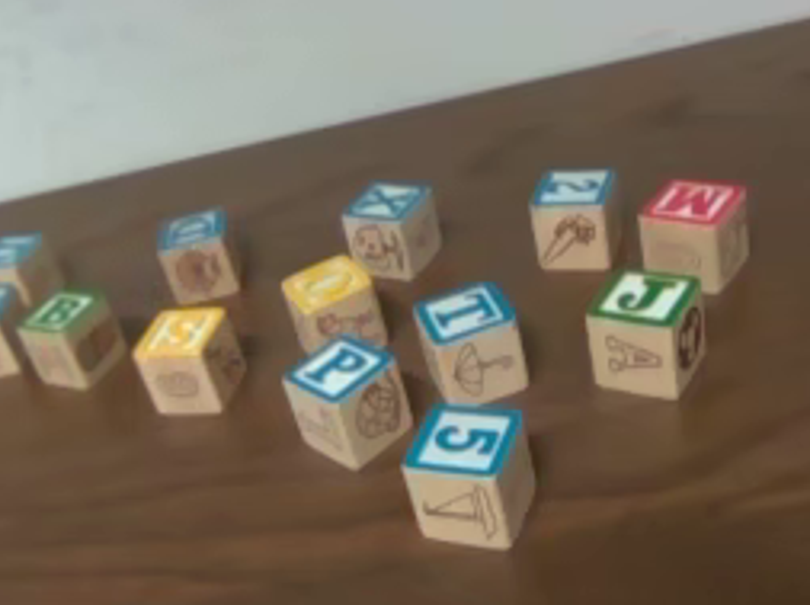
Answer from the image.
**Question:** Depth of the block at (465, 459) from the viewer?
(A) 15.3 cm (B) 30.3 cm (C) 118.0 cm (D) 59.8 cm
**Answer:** (B)

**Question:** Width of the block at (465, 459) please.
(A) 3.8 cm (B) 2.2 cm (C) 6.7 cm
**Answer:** (A)

